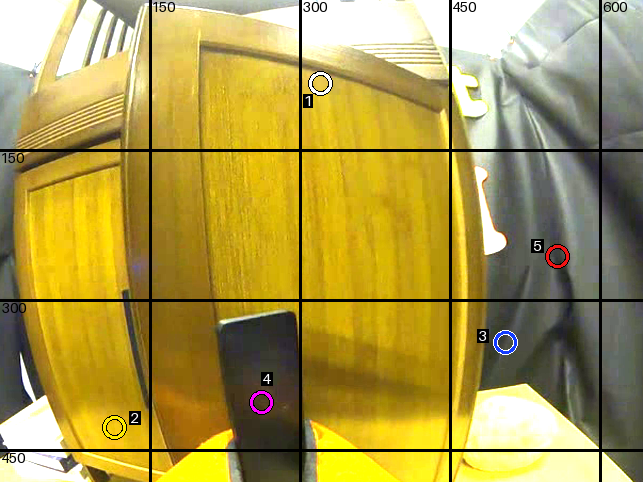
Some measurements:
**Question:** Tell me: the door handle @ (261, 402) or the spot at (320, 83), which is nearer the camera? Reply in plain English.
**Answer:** Looking at the door handle @ (261, 402) and the spot at (320, 83), what sits nearer the lens is the door handle @ (261, 402).

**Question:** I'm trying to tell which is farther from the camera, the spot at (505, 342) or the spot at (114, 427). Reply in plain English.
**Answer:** Of the spot at (505, 342) and the spot at (114, 427), the one sitting further away is the spot at (505, 342).

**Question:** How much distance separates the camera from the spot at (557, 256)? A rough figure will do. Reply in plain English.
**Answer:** The z-distance from the camera to the spot at (557, 256) is 91 cm.

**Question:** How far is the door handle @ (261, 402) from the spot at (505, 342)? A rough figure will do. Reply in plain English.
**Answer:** Measured in 3D, the distance from the door handle @ (261, 402) to the spot at (505, 342) is 117 cm.

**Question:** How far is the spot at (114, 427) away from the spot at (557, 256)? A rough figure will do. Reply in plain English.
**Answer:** Taking depth into account, the spot at (114, 427) and the spot at (557, 256) are 119 cm apart.

